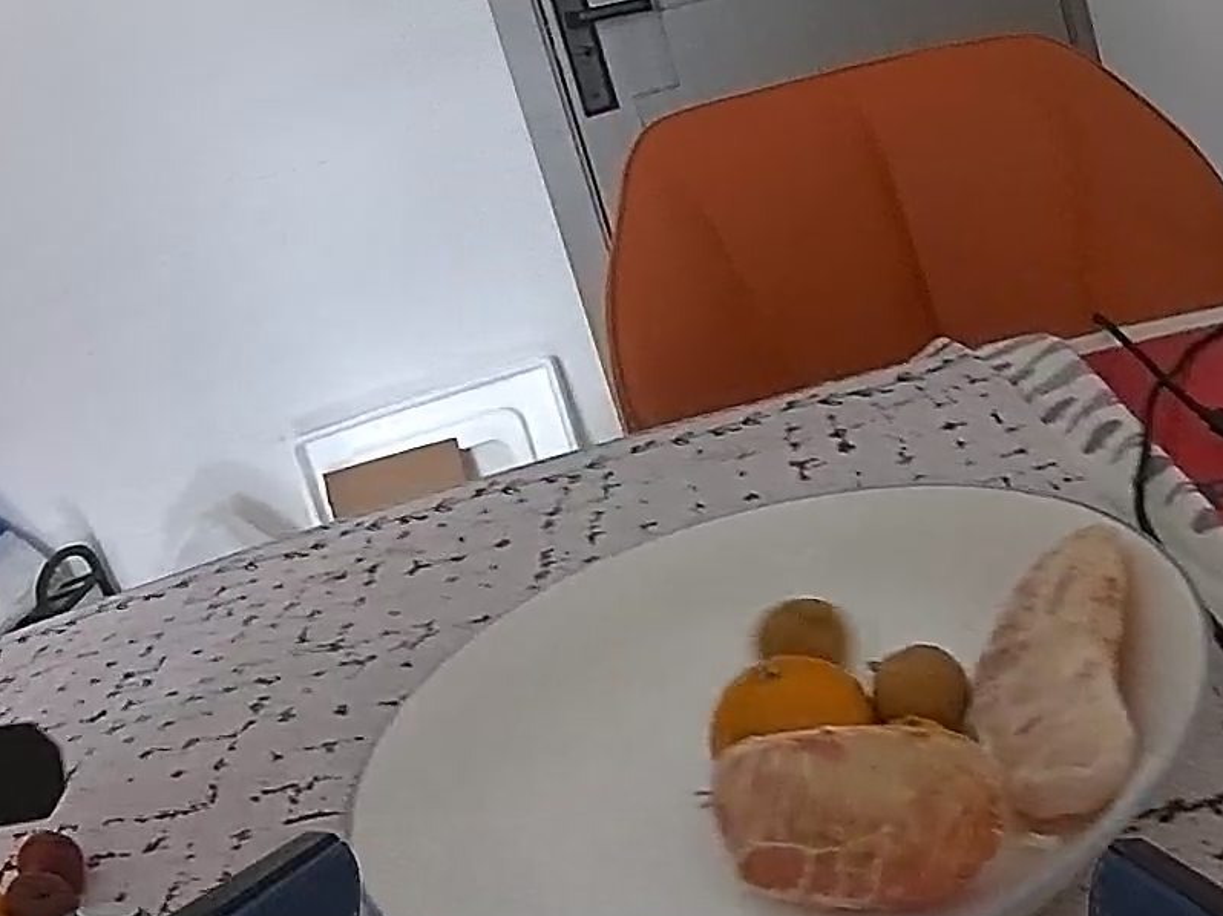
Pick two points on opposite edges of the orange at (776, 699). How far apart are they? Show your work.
Physical span ≈ 3.5 cm
Endpoints: (713, 712), (859, 683)
Span in pixels = √((859 − 713)² + (712 − 683)²) = 149 px
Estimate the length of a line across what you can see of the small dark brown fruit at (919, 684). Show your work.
Physical span ≈ 2.4 cm
Endpoints: (874, 677), (971, 693)
Span in pixels = √((971 − 874)² + (693 − 677)²) = 98 px
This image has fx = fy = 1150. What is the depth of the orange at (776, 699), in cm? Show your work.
Depth = focal length × physical span / span in pixels = 1150 × 3.5 / 149 = 27.0 cm
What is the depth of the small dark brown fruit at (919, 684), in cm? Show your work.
Depth = focal length × physical span / span in pixels = 1150 × 2.4 / 98 = 28.2 cm
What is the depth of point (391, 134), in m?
1.659
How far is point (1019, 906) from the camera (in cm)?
18.5
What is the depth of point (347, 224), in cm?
171.6
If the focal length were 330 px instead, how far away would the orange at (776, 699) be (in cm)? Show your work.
Depth = focal length × physical span / span in pixels = 330 × 3.5 / 149 = 7.8 cm
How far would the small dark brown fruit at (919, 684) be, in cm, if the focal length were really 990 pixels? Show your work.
Depth = focal length × physical span / span in pixels = 990 × 2.4 / 98 = 24.2 cm
